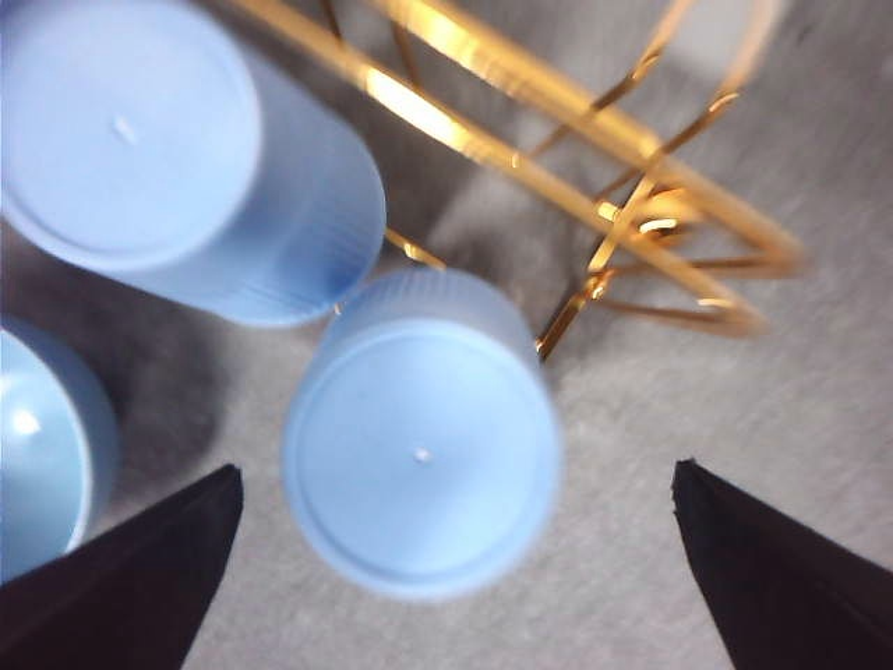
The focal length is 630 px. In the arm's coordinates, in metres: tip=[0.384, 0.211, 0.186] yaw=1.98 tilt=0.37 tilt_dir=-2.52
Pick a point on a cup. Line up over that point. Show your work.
Cup: pixel (423, 445)
Spot straight below the gripper: (463, 480)
Gap right in the image ~ -0.008 m
Gap up in the image ~ 0.007 m
Image right, in the arm's axes = (cos(yaw), sin(yaw)) = (cos(1.98), sin(1.98)) = (-0.398, 0.917)
Image up, in the arm's axes = (-sin(yaw), cos(yaw)) = (-0.917, -0.398)
Move = gap right * image right + gap up * image up = -0.008 * (-0.398, 0.917) + 0.007 * (-0.917, -0.398) = (-0.003, -0.010) m
Target = tip + move = (0.384, 0.211) + (-0.003, -0.010) = (0.381, 0.201) m
Length of the move = sqrt((-0.003)**2 + (-0.010)**2) = 0.010 m
Lined up to begin with (within 0.02 m)? 0.010 < 0.02, so yes
